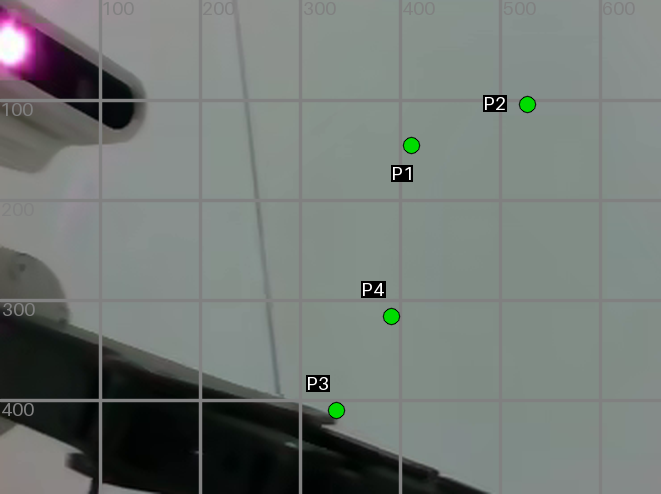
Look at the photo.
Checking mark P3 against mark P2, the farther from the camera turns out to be mark P3.
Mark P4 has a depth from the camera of 65 cm.
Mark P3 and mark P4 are 8 cm apart.
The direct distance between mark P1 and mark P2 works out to 8 cm.
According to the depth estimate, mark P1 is 64 cm from the camera.
